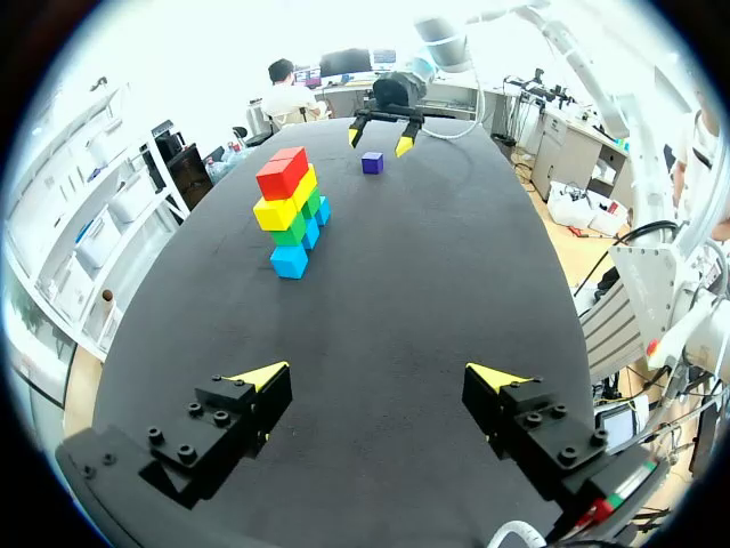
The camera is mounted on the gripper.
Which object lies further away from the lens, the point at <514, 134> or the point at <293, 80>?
The point at <514, 134>.

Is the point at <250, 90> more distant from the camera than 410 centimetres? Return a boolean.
False

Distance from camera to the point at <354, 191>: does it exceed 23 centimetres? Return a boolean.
True

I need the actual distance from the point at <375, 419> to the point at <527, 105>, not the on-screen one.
About 268 centimetres.

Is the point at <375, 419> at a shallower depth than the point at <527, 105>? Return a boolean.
True

